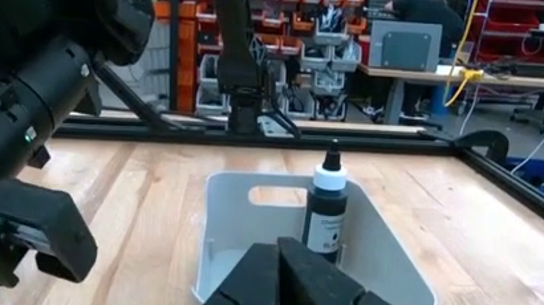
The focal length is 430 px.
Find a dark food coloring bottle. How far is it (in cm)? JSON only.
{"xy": [328, 190], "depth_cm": 36.7}
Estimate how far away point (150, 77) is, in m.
2.635
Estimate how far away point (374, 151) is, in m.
0.722
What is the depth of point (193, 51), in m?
2.392
